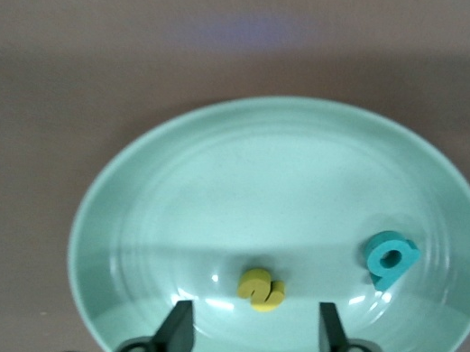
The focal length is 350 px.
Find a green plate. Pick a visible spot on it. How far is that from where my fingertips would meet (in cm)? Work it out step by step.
Where the fingertips would meet: at (257, 319), depth ≈ 16.4 cm
Green plate: at (279, 173), depth ≈ 16.2 cm
Forward = object depth - fingertip depth = 16.2 - 16.4 = -0.2 cm
Right of the fingertips ≈ 1.0 cm
Down from the fingertips ≈ -6.9 cm
Straight-line distance = sqrt(forward^2 + right^2 + down^2) = sqrt((-0.2)^2 + 1.0^2 + (-6.9)^2) = 7.0 cm
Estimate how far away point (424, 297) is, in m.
0.187
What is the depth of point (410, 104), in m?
0.151
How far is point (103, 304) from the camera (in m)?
0.178
